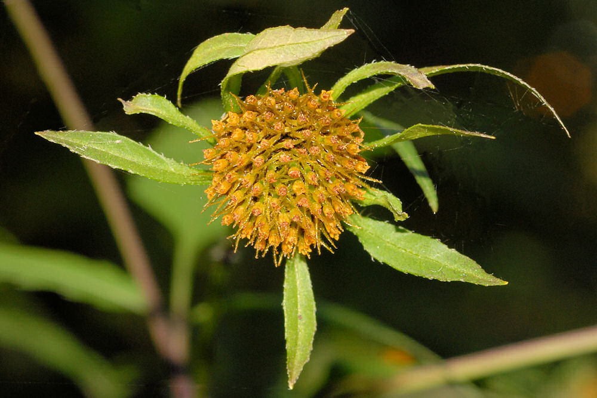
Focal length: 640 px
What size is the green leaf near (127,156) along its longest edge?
Roughly 1.5cm at its longest.
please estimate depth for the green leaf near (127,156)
Approximately 5.4cm.
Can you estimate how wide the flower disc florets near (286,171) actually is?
I'd put it at 1.5cm.
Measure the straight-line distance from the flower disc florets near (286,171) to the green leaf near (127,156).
Around 1.3cm, point to point.
